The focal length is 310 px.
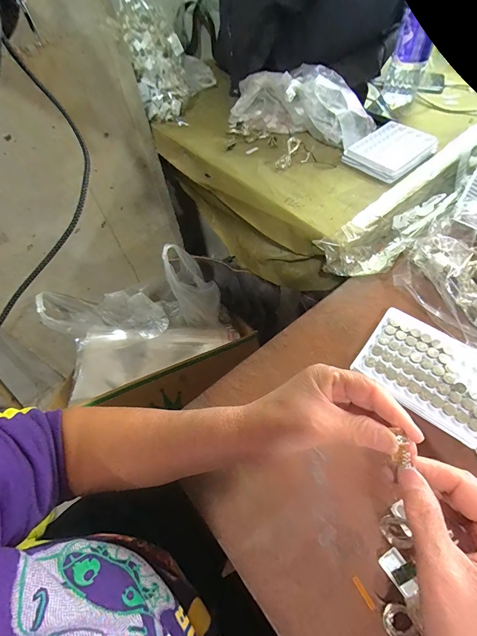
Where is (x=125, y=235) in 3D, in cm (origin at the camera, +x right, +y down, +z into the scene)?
(-26.4, -19.1, 72.1)

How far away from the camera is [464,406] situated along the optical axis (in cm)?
29.9

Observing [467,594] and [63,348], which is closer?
[467,594]

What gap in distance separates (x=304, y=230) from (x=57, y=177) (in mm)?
439

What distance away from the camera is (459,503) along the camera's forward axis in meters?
0.184

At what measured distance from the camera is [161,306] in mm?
727

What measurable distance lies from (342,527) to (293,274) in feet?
1.238

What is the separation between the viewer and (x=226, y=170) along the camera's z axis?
1.777 ft

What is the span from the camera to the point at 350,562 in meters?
0.255

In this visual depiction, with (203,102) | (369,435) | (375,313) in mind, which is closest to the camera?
(369,435)

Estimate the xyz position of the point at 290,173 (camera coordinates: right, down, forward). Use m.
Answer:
(0.084, -0.233, 0.503)

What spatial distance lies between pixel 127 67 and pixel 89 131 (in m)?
0.152

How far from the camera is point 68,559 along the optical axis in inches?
8.84

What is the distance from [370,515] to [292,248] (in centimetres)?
33.6

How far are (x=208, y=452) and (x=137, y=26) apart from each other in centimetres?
82.6

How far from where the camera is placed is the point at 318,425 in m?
0.217

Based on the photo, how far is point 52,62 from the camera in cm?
47.1

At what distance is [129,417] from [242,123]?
58.1 centimetres

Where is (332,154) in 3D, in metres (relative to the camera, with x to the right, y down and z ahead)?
(0.165, -0.285, 0.540)

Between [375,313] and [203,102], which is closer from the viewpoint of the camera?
[375,313]

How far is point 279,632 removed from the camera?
0.776ft

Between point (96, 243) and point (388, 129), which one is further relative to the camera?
point (96, 243)

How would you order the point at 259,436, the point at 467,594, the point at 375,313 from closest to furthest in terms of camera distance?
the point at 467,594
the point at 259,436
the point at 375,313
